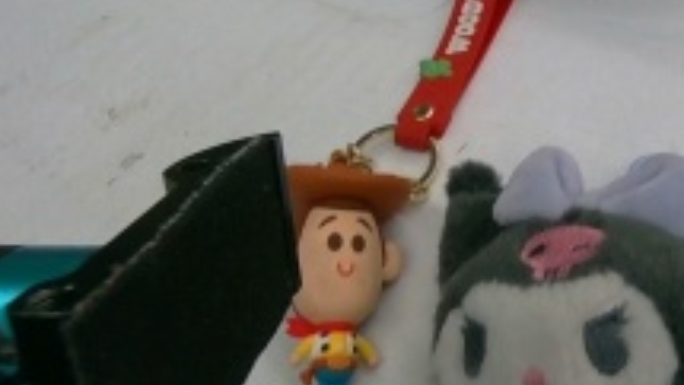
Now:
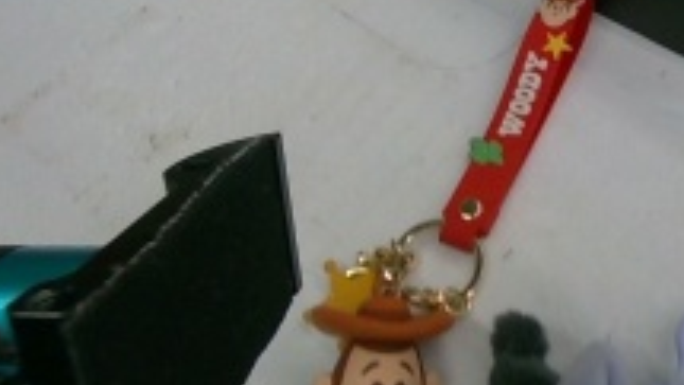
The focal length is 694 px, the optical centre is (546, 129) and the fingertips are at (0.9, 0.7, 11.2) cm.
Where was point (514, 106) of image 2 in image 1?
[459, 30]
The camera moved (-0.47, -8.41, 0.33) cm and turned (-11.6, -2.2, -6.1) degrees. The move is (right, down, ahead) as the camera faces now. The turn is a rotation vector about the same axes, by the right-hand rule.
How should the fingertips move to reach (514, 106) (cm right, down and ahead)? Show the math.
In image 1: (459, 30)
Lens distortion: small
Corrected for the turn = (459, 30) rotated by (11.6, 2.2, 6.1) degrees = (501, -127)
Parallax in y = -127 - 106 = -233 px
Pixels from centre = -127 - 129 = -256 px
Depth = (focal length * move down - pixels from centre * move ahead) / parallax = (694 * (-8.41) - (-256) * 0.33) / (-233) = (-5836.54 - (-84.48)) / (-233) = -5752.06 / (-233) = 24.7 cm
Right of the camera = (x - centre x) * depth / focal length = (514 - 546) * 24.7 / 694 = -1.1 cm
Down from the camera = (y - centre y) * depth / focal length = (106 - 129) * 24.7 / 694 = -0.8 cm
Offset = (right, down, depth) - fingertips = (-1.1, -0.8, 24.7) - (0.9, 0.7, 11.2) = (-2.0, -1.5, 13.5) cm
If I closed now, would that point be between the fingertips? no
